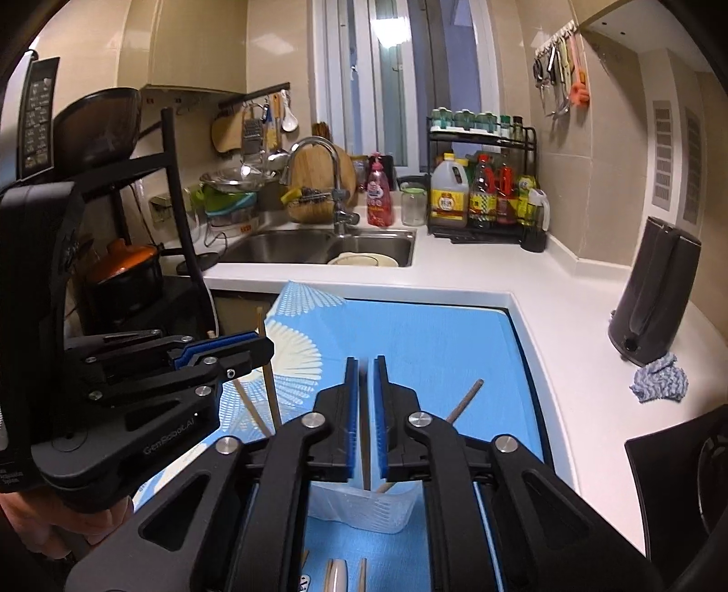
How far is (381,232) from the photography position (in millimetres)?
1021

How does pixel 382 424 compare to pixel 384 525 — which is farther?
pixel 384 525

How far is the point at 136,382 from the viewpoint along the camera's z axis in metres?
0.083

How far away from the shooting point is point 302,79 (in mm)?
886

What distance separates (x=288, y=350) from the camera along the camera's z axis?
0.498m

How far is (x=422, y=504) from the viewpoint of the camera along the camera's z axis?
24.9cm

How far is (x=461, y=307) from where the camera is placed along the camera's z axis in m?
0.582

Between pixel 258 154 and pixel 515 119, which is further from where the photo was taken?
pixel 258 154

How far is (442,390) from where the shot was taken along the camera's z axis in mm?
400

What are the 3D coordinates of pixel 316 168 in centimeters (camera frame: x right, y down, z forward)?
(-18.4, -50.4, 99.5)

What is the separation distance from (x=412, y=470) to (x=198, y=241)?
4.169 ft

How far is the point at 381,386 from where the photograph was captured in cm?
9.9

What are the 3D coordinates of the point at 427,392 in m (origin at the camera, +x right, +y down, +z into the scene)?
(0.096, 0.142, 0.400)

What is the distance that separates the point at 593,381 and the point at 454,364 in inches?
9.59

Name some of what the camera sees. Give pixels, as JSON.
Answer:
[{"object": "blurred chopstick", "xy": [364, 437]}]

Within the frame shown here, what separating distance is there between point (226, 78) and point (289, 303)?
102.8 cm

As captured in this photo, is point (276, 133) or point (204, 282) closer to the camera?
point (204, 282)

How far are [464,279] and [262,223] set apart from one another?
3.164 ft
